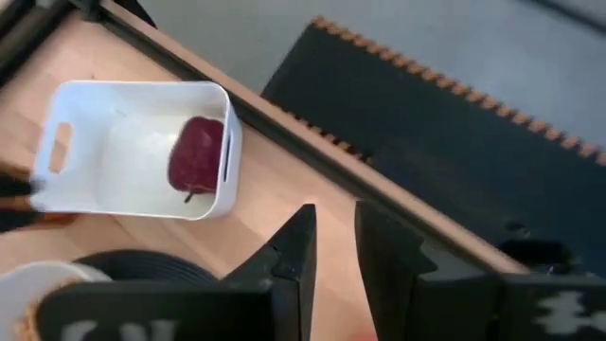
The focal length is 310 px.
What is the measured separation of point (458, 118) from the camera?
3.680ft

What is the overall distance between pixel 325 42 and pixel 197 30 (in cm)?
55.6

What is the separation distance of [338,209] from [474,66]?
3.931ft

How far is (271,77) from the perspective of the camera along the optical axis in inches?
48.87

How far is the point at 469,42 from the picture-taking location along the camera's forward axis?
49.67 inches

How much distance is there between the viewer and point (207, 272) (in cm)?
34.7

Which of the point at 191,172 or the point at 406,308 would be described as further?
the point at 191,172

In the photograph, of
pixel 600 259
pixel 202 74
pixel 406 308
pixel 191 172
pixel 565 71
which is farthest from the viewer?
pixel 565 71

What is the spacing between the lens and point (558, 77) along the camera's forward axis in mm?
1216

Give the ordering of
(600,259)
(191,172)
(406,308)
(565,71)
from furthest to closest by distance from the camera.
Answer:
(565,71) > (600,259) > (191,172) > (406,308)

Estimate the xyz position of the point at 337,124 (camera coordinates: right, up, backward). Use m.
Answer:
(0.132, 0.170, -1.139)

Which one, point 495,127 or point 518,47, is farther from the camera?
point 518,47

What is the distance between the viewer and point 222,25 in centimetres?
131.4

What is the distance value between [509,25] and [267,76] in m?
1.04

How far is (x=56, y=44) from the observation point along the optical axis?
0.43m

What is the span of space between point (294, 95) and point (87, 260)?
0.95 m

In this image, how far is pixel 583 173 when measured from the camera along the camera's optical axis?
104.8cm

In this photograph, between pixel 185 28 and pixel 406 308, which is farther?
pixel 185 28

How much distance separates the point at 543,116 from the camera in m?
1.18

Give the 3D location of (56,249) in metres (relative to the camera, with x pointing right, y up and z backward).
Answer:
(-0.298, -0.096, -0.368)

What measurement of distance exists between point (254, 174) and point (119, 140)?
0.18m

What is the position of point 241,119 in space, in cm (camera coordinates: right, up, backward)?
(-7.4, 6.3, -38.2)

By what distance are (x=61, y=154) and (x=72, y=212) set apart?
0.09 meters
